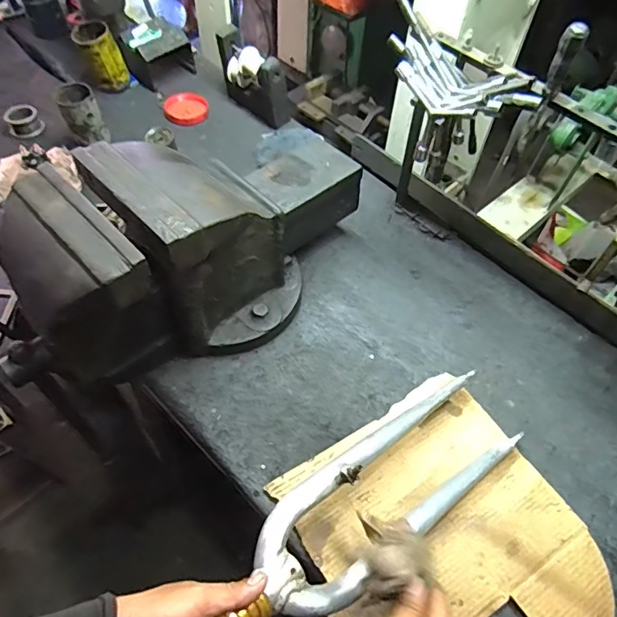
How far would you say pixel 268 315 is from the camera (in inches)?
30.20

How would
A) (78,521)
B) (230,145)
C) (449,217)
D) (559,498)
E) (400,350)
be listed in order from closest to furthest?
(559,498), (400,350), (449,217), (230,145), (78,521)

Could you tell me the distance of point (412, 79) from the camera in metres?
0.675

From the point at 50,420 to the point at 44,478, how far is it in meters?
0.188

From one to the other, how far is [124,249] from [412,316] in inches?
18.87

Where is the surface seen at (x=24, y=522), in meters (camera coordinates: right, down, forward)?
(-0.779, 0.592, 1.378)

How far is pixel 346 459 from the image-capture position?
586 millimetres

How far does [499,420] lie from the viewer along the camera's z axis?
70.8cm

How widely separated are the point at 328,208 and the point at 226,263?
0.730 feet

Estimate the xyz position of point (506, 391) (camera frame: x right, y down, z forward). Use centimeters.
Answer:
(30.5, 12.9, 74.6)

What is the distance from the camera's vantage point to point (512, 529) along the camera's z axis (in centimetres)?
61.8

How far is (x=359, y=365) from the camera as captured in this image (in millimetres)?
765

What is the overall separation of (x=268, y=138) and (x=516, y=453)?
0.783 m

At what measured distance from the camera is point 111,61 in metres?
1.095

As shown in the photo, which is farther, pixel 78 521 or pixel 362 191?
pixel 78 521

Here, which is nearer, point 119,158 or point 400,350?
point 119,158

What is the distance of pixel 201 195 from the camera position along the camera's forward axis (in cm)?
61.0

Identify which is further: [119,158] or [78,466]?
[78,466]

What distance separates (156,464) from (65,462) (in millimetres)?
273

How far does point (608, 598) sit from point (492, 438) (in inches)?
8.87

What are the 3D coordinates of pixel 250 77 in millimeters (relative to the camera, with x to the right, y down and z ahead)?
(-119, -478, 1069)

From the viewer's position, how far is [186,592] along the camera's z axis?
438mm

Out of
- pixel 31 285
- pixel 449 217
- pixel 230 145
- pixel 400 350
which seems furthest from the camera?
pixel 230 145
